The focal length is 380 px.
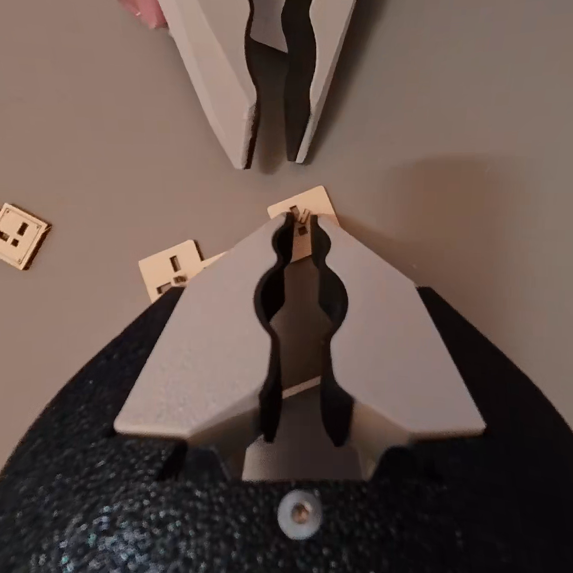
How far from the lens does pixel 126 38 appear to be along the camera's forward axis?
0.17m

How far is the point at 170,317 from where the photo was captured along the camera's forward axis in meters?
0.09

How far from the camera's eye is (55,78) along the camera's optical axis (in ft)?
0.56

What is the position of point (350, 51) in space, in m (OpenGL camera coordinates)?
(0.028, 0.103, -0.154)

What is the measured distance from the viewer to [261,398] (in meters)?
0.07

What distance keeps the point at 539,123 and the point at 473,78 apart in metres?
0.03

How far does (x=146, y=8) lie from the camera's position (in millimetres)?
128

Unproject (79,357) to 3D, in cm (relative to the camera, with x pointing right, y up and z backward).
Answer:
(-8.7, -2.9, -16.6)

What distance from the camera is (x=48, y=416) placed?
0.07 meters

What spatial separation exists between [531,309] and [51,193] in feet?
0.68

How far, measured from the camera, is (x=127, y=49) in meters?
0.17

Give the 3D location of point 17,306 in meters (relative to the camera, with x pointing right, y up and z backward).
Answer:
(-0.116, -0.008, -0.170)

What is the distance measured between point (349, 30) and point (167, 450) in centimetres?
17.2

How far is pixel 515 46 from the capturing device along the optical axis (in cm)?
14.6

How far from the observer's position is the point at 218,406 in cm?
7.0
